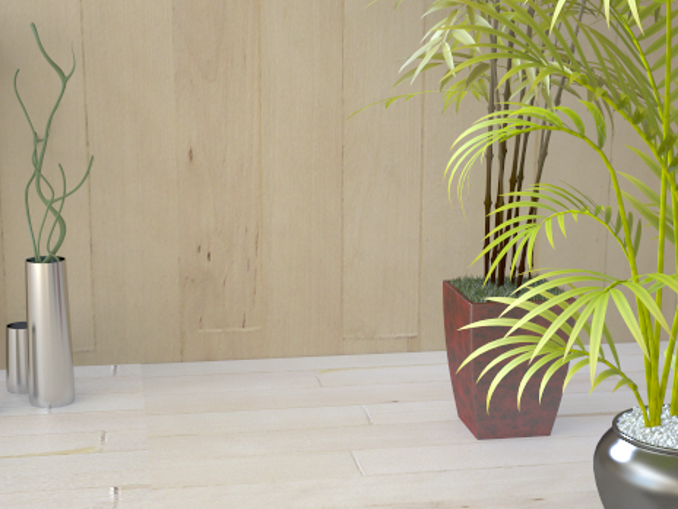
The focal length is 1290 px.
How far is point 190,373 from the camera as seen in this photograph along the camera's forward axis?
2.79 m

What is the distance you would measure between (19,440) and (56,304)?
0.29 m

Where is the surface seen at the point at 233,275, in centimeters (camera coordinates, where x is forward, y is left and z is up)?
(286, 23, -5)

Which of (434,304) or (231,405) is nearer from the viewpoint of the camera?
(231,405)

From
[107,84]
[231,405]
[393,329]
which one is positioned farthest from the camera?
[393,329]

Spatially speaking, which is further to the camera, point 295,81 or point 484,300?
point 295,81

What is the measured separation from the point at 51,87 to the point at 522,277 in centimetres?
108

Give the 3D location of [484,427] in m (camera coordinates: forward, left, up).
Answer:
(2.36, -0.27, -0.32)

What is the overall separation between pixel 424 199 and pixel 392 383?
1.46 ft

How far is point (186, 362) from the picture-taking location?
2.88m

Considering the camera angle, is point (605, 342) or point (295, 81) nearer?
point (295, 81)

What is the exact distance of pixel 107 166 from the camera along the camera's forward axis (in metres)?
2.77

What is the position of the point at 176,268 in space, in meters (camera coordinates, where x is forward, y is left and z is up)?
(2.83, 0.35, -0.03)

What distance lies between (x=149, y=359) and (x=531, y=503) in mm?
1092

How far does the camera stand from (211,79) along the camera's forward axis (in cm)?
277

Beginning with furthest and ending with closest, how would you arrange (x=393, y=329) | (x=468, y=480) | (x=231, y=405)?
(x=393, y=329), (x=231, y=405), (x=468, y=480)

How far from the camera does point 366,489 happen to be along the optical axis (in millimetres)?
2130

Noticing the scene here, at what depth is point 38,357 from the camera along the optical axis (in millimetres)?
2533

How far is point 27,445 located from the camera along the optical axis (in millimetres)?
2341

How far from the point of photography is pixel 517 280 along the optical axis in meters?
2.34

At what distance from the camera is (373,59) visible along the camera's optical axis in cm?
282

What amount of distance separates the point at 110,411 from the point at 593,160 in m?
1.23

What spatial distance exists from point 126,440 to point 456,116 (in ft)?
3.44
